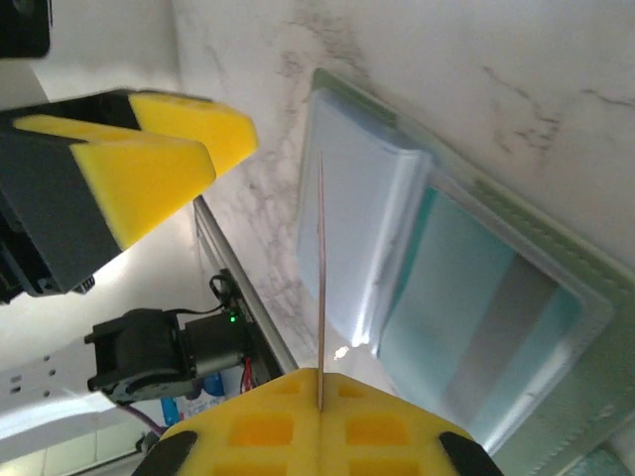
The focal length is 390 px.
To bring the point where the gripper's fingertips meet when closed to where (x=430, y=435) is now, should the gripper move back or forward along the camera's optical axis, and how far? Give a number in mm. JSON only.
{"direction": "back", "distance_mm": 31}

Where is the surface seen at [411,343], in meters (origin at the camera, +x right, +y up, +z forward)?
(0.034, -0.037, 0.140)

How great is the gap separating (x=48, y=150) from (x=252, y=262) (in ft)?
0.878

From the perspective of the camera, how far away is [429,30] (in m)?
0.117

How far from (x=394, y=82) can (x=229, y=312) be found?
35.5cm

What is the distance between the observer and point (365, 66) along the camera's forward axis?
150 millimetres

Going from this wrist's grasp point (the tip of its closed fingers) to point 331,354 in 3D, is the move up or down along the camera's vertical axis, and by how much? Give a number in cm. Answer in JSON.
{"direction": "down", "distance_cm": 3.2}

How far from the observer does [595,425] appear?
0.086 metres

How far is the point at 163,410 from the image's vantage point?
62.6 cm

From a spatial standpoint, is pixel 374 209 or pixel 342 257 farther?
pixel 342 257

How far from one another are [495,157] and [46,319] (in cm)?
75.7

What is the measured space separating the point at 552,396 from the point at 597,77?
0.071 m

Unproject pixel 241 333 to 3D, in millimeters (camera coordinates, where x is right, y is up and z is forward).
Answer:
(-82, -100, 422)

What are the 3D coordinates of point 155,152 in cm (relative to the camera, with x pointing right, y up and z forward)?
(-5.0, 2.7, 12.0)

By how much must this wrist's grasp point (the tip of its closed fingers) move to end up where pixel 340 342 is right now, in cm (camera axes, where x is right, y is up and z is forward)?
(1.3, -2.1, 12.7)

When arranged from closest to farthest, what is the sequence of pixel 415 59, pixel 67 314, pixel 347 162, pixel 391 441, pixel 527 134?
1. pixel 391 441
2. pixel 527 134
3. pixel 415 59
4. pixel 347 162
5. pixel 67 314

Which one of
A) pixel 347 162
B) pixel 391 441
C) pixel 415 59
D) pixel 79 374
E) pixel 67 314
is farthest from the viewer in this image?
pixel 67 314

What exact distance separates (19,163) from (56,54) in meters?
0.520

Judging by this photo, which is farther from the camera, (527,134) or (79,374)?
(79,374)

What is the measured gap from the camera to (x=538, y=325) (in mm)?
91

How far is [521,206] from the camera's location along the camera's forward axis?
0.321 ft

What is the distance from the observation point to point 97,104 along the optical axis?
185 millimetres

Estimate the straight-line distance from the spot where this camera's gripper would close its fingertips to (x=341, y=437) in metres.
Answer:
0.031

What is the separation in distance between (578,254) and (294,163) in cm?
17.2

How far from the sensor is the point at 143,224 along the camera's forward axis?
12.3 centimetres

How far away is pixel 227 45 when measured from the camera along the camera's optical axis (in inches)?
12.34

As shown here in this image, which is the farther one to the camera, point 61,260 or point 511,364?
point 61,260
